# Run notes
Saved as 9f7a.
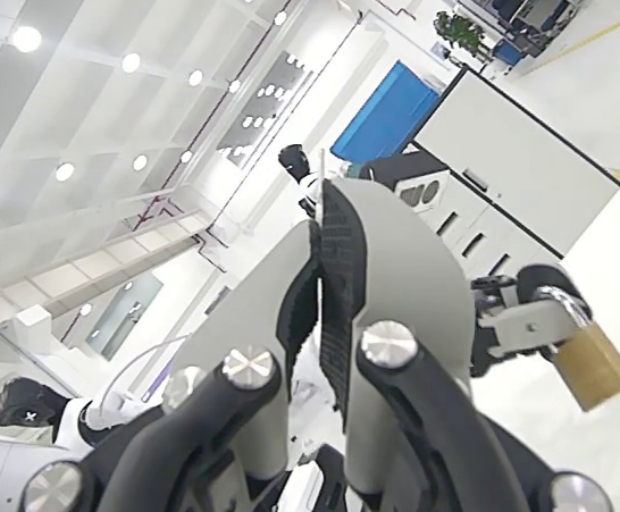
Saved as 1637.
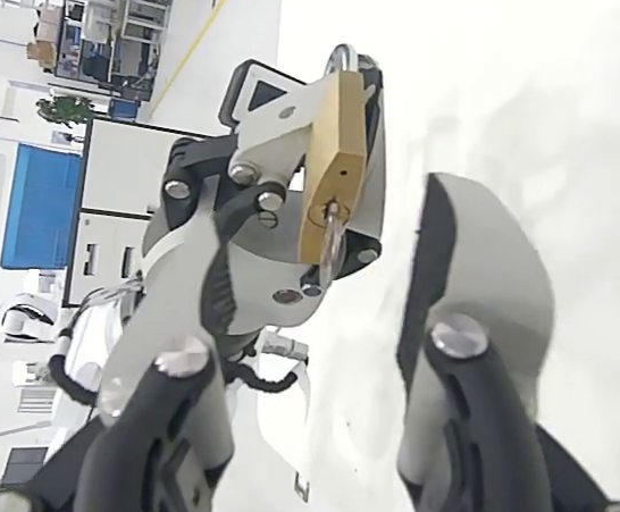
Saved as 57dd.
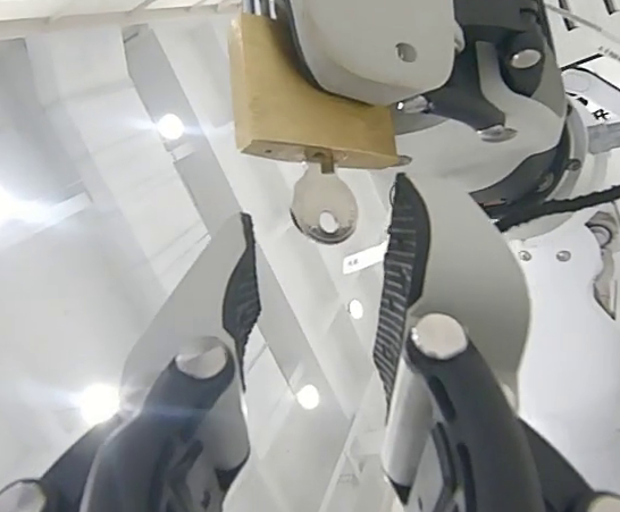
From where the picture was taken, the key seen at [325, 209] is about 0.4 feet away.
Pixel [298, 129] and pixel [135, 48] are 15.5 feet apart.
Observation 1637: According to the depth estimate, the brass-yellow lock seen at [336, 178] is 0.5 feet from the camera.
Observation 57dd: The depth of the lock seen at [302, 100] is 0.4 feet.
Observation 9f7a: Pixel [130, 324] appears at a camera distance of 19.9 feet.
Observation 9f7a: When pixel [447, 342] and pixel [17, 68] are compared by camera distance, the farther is pixel [17, 68].
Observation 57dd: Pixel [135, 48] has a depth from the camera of 14.1 feet.
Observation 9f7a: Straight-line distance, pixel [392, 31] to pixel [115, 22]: 9.5 feet.
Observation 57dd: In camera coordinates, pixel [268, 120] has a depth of 0.4 feet.
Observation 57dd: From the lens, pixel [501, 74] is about 0.5 feet away.
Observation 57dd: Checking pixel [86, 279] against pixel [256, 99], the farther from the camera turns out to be pixel [86, 279].
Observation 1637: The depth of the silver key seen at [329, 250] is 0.5 feet.
